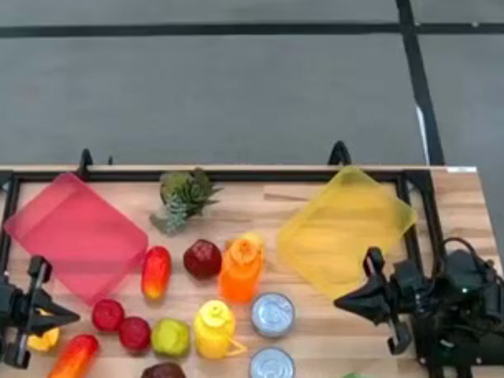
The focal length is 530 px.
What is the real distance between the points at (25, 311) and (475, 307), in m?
0.707
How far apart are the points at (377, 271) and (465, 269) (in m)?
0.148
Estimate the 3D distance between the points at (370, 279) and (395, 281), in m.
0.039
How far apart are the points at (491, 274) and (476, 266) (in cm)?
2.3
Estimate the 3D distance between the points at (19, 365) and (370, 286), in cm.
57.5
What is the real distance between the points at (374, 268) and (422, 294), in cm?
12.5
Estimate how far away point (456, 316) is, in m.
0.900
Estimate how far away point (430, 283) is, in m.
0.856
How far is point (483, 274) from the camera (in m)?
0.784
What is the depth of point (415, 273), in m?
0.803
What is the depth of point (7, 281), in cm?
79.9
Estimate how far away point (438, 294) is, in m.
0.849
